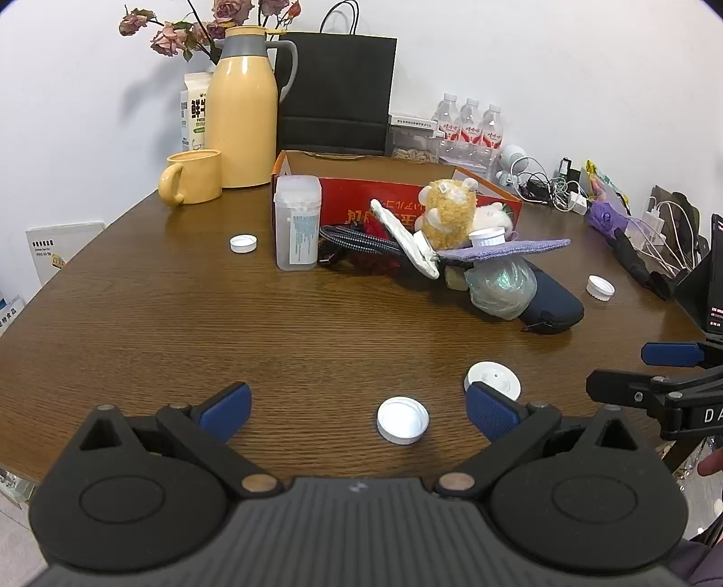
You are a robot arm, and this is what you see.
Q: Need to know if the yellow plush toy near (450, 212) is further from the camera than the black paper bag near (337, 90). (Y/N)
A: N
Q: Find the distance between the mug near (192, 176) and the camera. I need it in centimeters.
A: 46.2 cm
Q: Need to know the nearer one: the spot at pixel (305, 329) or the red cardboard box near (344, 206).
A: The spot at pixel (305, 329)
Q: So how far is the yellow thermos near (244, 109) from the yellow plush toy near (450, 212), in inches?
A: 16.3 in
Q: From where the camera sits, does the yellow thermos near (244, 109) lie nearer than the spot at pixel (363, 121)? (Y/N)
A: Y
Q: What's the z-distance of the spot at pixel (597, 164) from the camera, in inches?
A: 32.6 in
